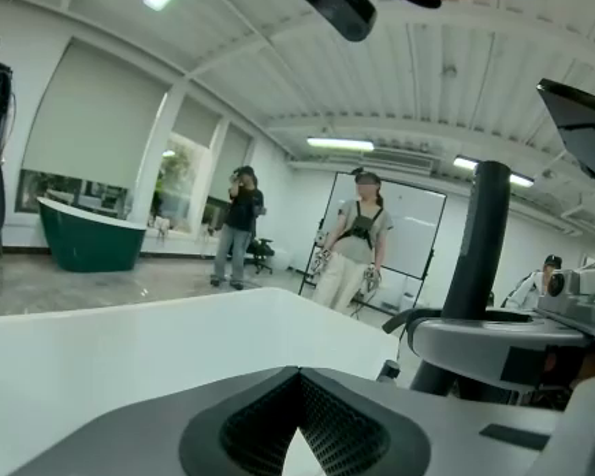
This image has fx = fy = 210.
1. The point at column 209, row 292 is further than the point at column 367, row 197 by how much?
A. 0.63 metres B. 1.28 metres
A
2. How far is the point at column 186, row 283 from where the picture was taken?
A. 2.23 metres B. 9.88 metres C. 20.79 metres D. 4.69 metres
A
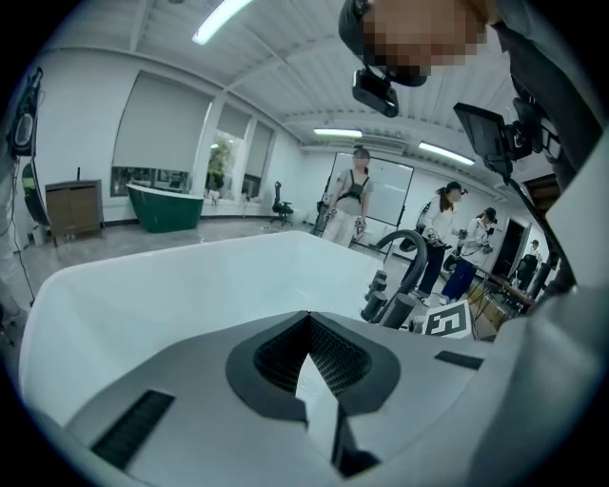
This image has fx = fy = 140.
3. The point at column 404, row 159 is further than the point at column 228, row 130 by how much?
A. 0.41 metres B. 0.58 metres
A
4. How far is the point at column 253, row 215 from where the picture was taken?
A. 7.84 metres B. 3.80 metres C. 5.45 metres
B
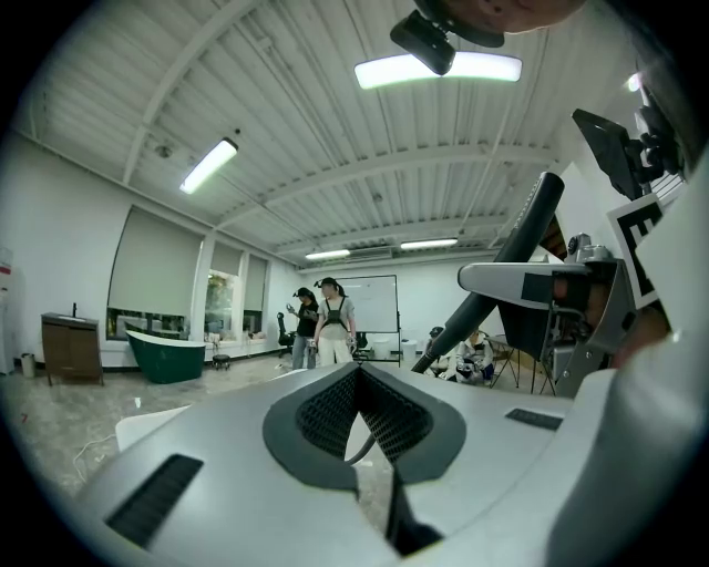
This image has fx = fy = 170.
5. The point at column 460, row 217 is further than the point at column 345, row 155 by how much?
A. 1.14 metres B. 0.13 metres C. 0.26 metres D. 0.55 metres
A
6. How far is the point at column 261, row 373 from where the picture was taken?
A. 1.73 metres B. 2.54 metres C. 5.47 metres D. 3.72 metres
B
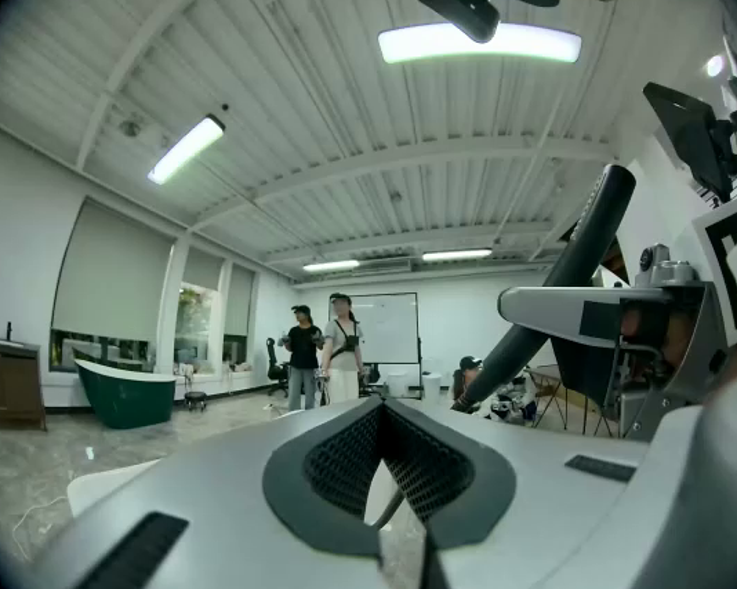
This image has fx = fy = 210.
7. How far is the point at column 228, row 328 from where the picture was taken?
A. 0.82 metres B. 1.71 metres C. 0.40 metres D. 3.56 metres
D
